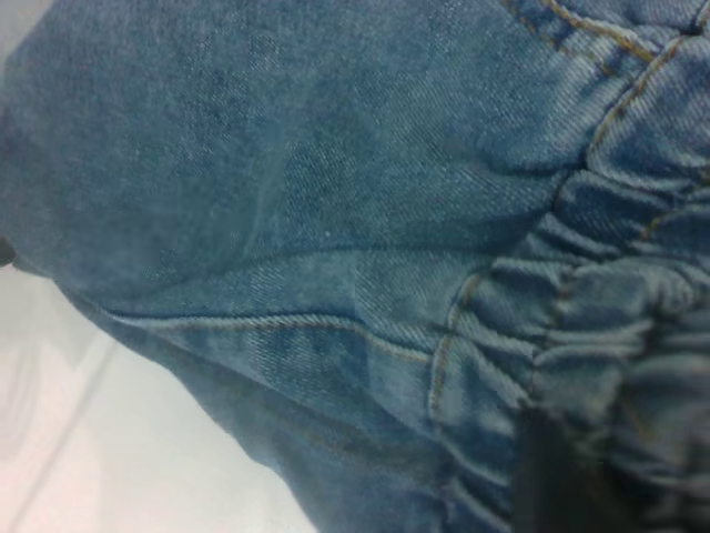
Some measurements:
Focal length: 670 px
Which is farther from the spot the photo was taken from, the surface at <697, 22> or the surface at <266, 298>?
The surface at <266, 298>.

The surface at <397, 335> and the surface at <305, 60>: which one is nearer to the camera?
The surface at <397, 335>.

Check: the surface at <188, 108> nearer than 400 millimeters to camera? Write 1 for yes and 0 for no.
1

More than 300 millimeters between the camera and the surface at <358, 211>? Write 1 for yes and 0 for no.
0

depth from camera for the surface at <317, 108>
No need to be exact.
About 222 millimeters.

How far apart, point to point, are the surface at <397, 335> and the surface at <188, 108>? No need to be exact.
About 112 millimeters.

